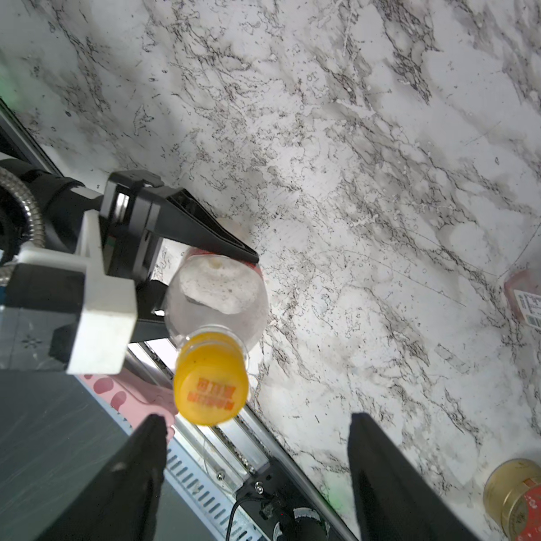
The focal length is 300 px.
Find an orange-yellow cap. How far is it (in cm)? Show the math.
Pixel: (211, 380)
Opposite edges: (174, 378), (247, 378)
Apparent size = 247 − 174 = 73 px
Actual size ≈ 2.9 cm
Distance = focal length × actual size ÷ apparent size = 300 × 2.9 ÷ 73 = 11.9 cm
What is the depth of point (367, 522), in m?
0.082
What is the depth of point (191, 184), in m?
0.338
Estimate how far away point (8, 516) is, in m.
0.361
